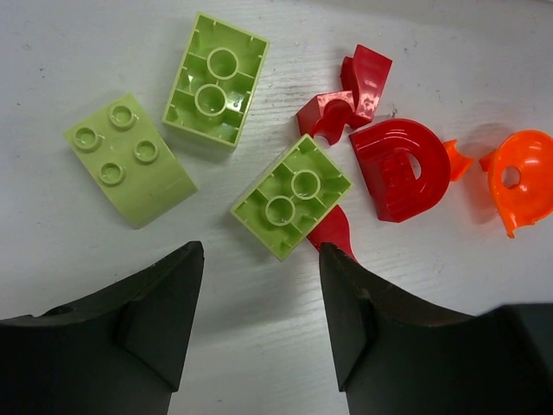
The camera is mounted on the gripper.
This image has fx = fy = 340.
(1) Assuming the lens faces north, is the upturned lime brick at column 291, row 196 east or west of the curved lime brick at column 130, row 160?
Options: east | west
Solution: east
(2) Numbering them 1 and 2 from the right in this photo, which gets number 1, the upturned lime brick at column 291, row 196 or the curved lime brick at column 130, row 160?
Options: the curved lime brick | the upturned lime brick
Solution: the upturned lime brick
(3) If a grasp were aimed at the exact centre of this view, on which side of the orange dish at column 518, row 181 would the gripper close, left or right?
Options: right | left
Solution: left
